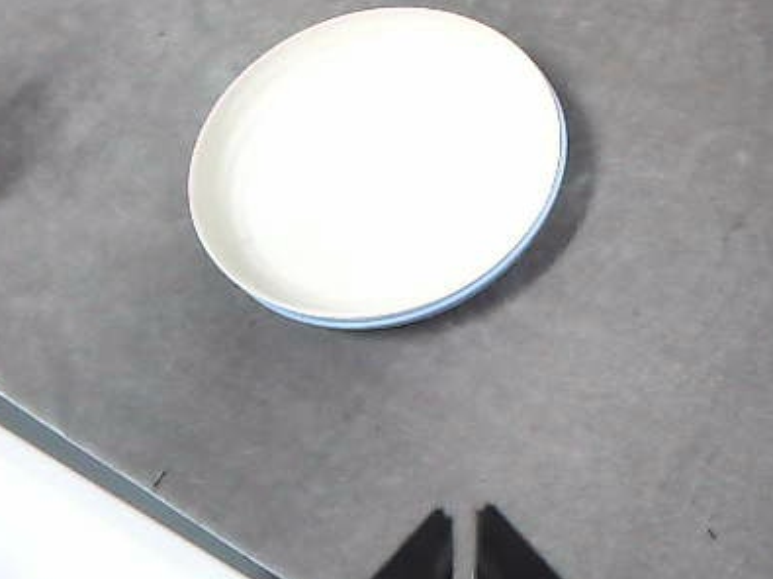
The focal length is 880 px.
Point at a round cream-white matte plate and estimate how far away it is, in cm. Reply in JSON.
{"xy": [380, 161], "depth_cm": 49.3}
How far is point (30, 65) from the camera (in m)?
0.615
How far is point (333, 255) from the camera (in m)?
0.469
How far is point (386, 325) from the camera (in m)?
0.435
